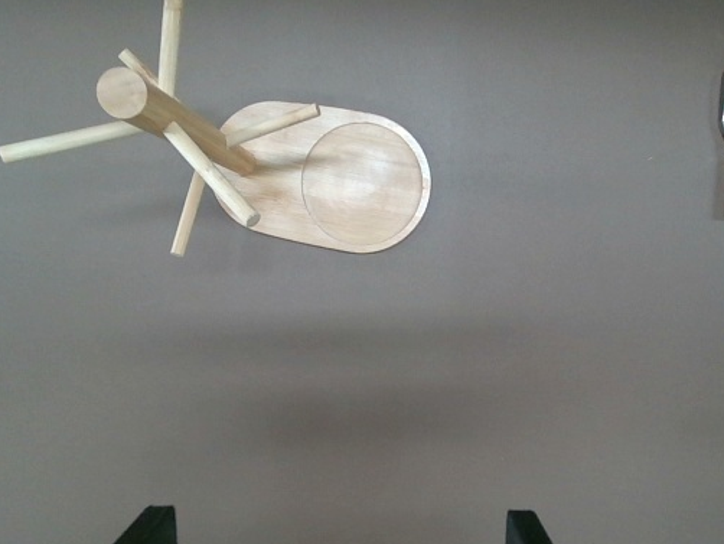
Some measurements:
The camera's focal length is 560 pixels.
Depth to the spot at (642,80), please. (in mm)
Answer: 557
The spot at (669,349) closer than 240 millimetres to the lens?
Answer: no
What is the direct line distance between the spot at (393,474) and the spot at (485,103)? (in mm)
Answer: 395
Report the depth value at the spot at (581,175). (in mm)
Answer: 565
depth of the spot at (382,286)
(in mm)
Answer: 573
